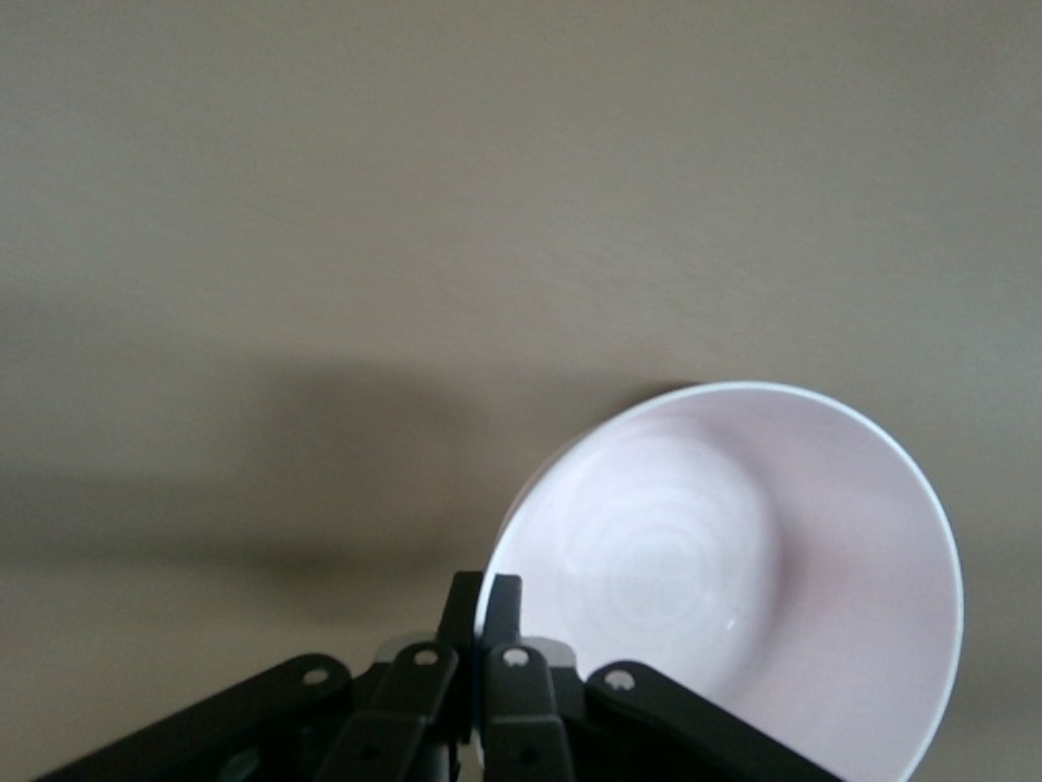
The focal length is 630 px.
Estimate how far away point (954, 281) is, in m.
0.36
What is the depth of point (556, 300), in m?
0.30
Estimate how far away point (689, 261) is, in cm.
31.7
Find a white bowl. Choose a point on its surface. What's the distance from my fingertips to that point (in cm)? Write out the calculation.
Where the fingertips would meet: at (486, 636), depth ≈ 16.4 cm
White bowl: at (739, 538), depth ≈ 18.6 cm
Forward = object depth - fingertip depth = 18.6 - 16.4 = 2.2 cm
Right of the fingertips ≈ 7.4 cm
Down from the fingertips ≈ -2.1 cm
Total distance = sqrt(forward^2 + right^2 + down^2) = sqrt(2.2^2 + 7.4^2 + (-2.1)^2) = 8.0 cm
